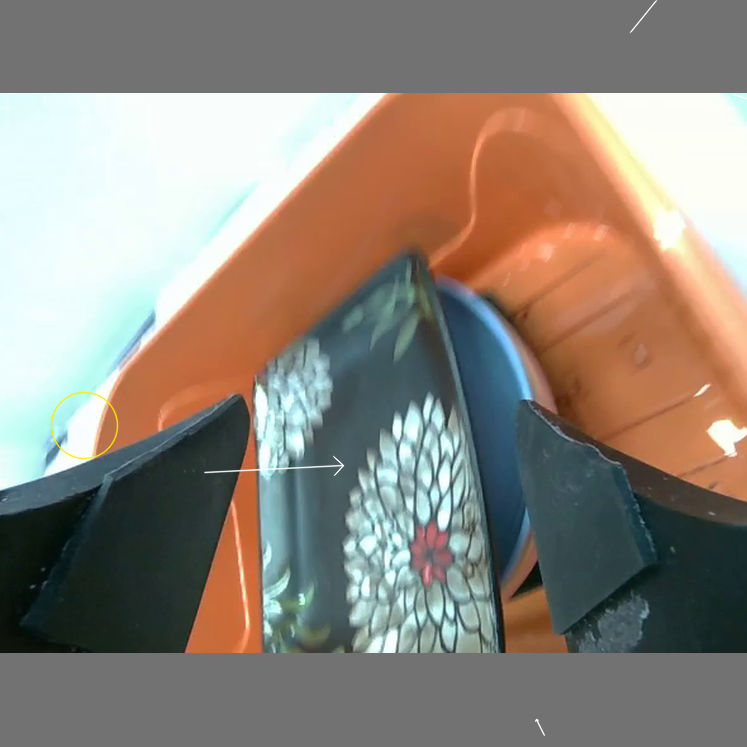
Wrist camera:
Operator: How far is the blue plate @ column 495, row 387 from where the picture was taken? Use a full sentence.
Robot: The camera depth at the blue plate @ column 495, row 387 is 24.6 cm.
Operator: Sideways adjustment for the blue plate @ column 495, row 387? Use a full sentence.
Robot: For the fingers to line up with the blue plate @ column 495, row 387, the hand should shift 5.3 cm right.
